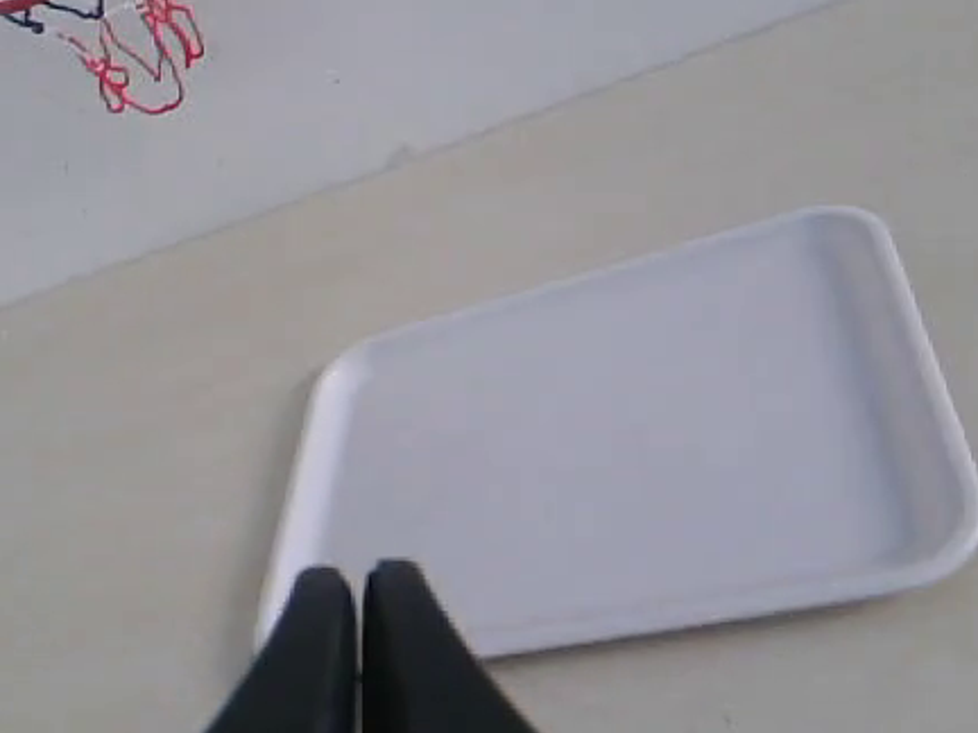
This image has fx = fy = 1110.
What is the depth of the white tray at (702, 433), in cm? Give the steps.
Physical size ≈ 26.4 cm
Opposite edges: (286, 513), (943, 382)
Size in the image = √((943 − 286)² + (513 − 382)²) = 670 px
Depth = focal length × physical size ÷ size in the image = 1110 × 26.4 ÷ 670 = 43.7 cm
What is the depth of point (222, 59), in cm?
67.4
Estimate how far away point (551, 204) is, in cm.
59.1
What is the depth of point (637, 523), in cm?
40.6
